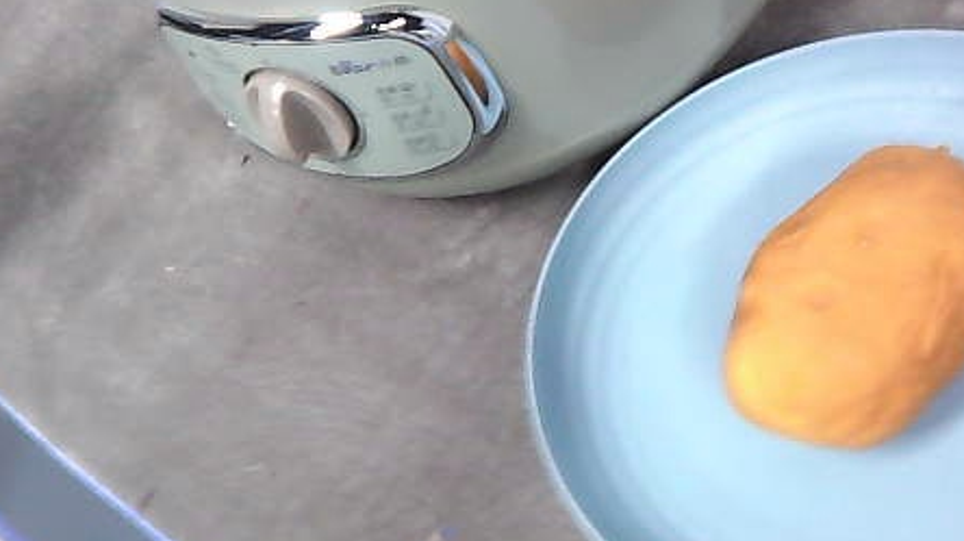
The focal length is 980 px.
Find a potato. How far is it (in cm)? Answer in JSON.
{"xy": [871, 290], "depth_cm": 25.5}
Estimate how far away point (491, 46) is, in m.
0.293
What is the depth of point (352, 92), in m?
0.304
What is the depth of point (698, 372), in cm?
32.1
